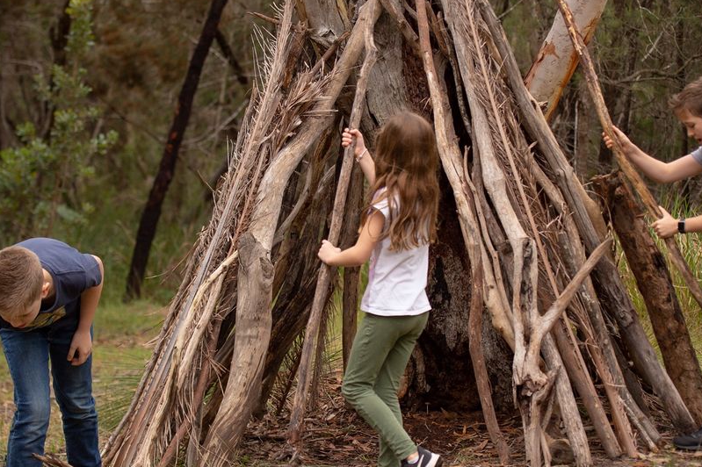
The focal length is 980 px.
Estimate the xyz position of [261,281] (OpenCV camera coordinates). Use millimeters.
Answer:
(-448, 239, 4902)

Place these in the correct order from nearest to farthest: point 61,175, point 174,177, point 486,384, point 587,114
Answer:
point 486,384, point 587,114, point 61,175, point 174,177

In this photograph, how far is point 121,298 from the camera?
12.8m

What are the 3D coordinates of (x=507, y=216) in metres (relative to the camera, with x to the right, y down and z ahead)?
(0.78, -0.09, 4.95)

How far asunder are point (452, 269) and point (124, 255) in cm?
923

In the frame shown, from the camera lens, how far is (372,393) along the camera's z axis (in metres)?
4.29

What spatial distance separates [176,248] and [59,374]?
9.53m

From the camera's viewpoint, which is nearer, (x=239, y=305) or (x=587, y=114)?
(x=239, y=305)

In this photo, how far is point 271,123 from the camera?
5.50 meters

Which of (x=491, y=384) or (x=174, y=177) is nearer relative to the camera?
(x=491, y=384)

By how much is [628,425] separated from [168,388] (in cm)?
226

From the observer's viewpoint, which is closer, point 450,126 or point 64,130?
point 450,126

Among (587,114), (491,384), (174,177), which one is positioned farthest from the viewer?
(174,177)

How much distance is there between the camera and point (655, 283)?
5078 millimetres

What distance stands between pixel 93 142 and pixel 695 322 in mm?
7624

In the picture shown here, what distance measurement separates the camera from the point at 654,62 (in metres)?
10.1

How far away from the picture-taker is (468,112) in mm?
5520

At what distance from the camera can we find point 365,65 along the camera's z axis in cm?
527

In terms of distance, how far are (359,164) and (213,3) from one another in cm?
728

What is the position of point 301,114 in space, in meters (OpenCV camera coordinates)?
(-0.27, -0.65, 5.38)

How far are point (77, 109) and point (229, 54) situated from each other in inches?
92.7

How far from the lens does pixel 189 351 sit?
4.95 m

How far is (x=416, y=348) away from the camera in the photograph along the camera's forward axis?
5.91 meters
